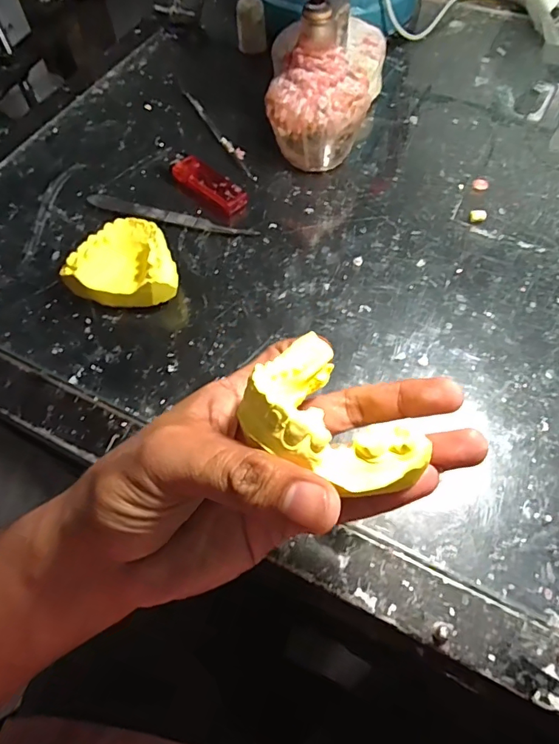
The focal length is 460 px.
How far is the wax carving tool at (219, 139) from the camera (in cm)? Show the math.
Edge pixels: (181, 90), (257, 178)
True span across the line of sight ≈ 10.2 cm
Apparent span = √((257 − 181)² + (178 − 90)²) = 116 px
Distance from the camera = focal length × true span / apparent span = 460 × 10.2 / 116 = 40.4 cm
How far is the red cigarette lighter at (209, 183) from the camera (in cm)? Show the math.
Edge pixels: (174, 162), (244, 209)
True span across the line of sight ≈ 6.6 cm
Apparent span = √((244 − 174)² + (209 − 162)²) = 84 px
Distance from the camera = focal length × true span / apparent span = 460 × 6.6 / 84 = 36.1 cm
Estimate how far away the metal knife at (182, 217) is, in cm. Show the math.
Edge pixels: (86, 198), (253, 236)
True span across the line of sight ≈ 13.1 cm
Apparent span = √((253 − 86)² + (236 − 198)²) = 171 px
Distance from the camera = focal length × true span / apparent span = 460 × 13.1 / 171 = 35.2 cm
